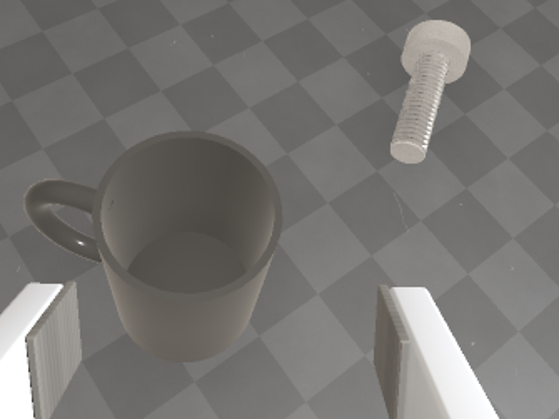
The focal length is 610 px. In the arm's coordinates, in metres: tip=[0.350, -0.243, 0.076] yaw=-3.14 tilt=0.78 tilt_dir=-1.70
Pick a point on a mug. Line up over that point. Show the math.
Mug: at (174, 237)
Spot straight below the gripper: (206, 403)
Gap right in the image ≈ -0.021 m
Gap up in the image ≈ 0.078 m
Image right, in the arm's axes = (cos(yaw), sin(yaw)) = (cos(-3.14), sin(-3.14)) = (-1.000, -0.002)
Image up, in the arm's axes = (-sin(yaw), cos(yaw)) = (0.002, -1.000)
Move = gap right × image right + gap up × image up = -0.021 × (-1.000, -0.002) + 0.078 × (0.002, -1.000) = (0.021, -0.078) m
New position = tip + move = (0.350, -0.243) + (0.021, -0.078) = (0.371, -0.321) m
Length of the move = √(0.021² + (-0.078)²) = 0.081 m
Already lined up (within 0.02 m)? 0.081 ≥ 0.02, so no
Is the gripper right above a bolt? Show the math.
Bolt: at (431, 65)
Spot straight below the gripper: (206, 403)
Gap right in the image ≈ 0.116 m
Gap up in the image ≈ 0.184 m
Image right, in the arm's axes = (cos(yaw), sin(yaw)) = (cos(-3.14), sin(-3.14)) = (-1.000, -0.002)
Image up, in the arm's axes = (-sin(yaw), cos(yaw)) = (0.002, -1.000)
Move = gap right × image right + gap up × image up = 0.116 × (-1.000, -0.002) + 0.184 × (0.002, -1.000) = (-0.116, -0.184) m
New position = tip + move = (0.350, -0.243) + (-0.116, -0.184) = (0.234, -0.427) m
Length of the move = √((-0.116)² + (-0.184)²) = 0.218 m
Lined up (within 0.02 m)? 0.218 ≥ 0.02, so no
